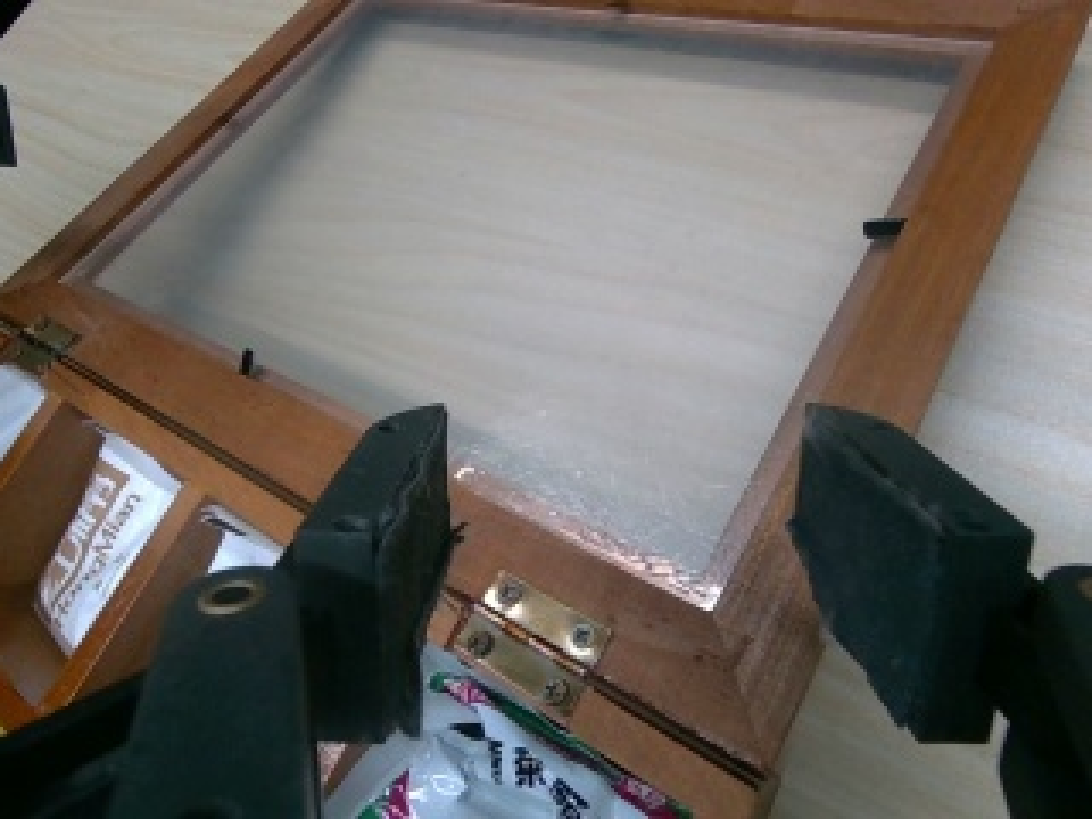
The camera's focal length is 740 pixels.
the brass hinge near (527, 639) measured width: 1.6 cm
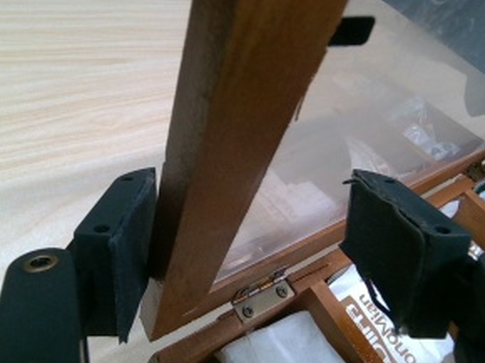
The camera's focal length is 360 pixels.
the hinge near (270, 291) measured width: 1.0 cm
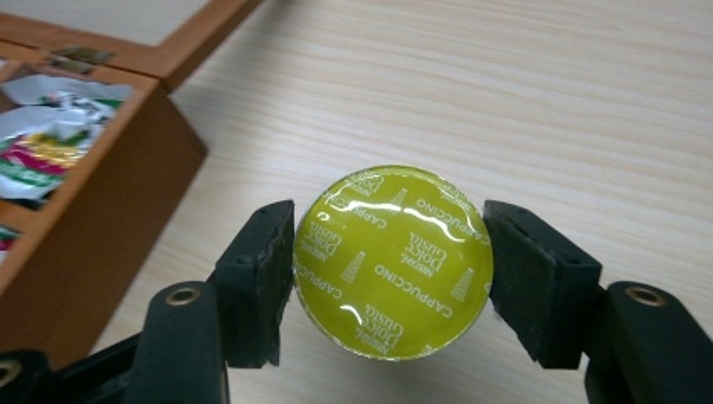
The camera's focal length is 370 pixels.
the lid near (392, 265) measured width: 4.8 cm
